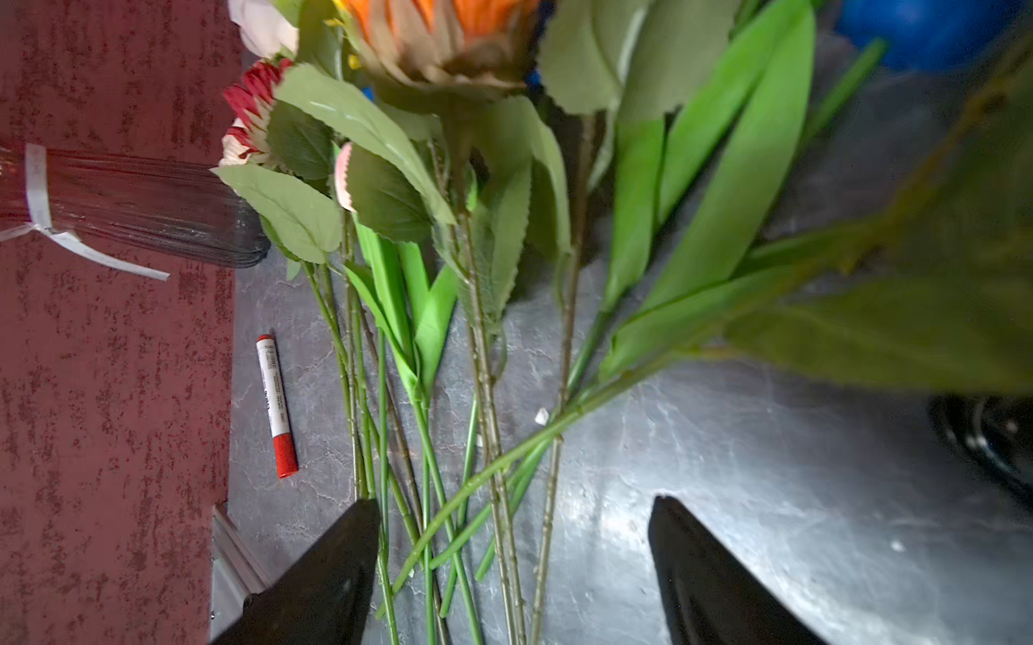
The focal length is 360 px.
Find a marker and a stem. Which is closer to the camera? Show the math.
Marker: pixel (267, 345), depth ~ 39.3 cm
Stem: pixel (539, 596), depth ~ 18.5 cm
Depths: 18.5 < 39.3
Closer to the camera: stem
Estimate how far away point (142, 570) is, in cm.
48.6
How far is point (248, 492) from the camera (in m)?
0.447
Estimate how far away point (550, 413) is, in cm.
18.4
